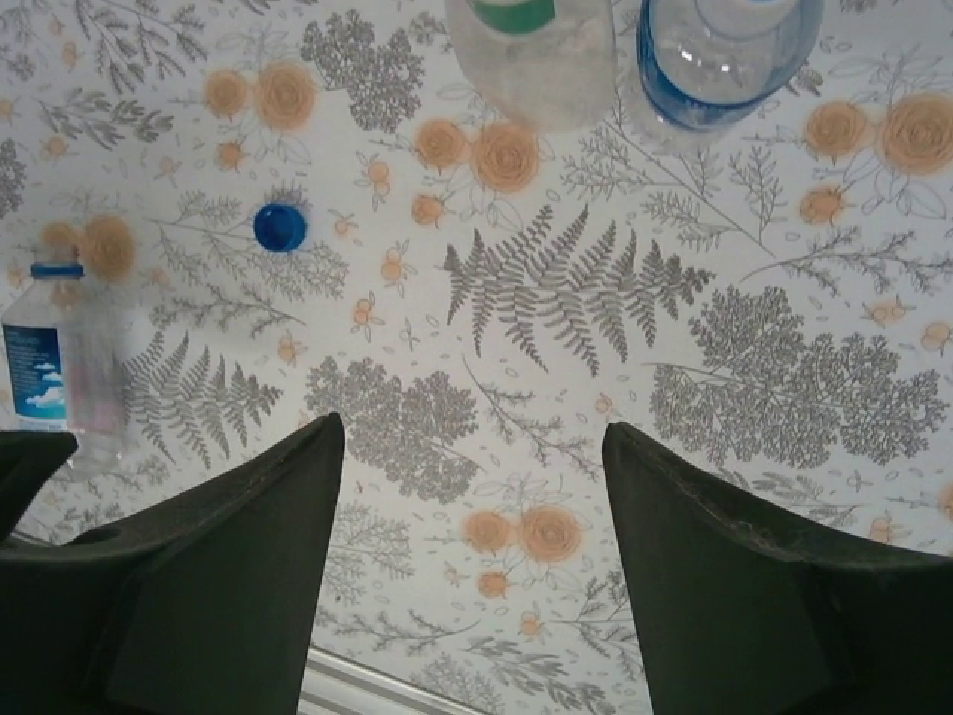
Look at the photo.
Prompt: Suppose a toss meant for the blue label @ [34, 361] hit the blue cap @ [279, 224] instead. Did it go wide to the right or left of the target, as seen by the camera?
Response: Right

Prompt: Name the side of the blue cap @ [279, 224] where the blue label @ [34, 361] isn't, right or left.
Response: Right

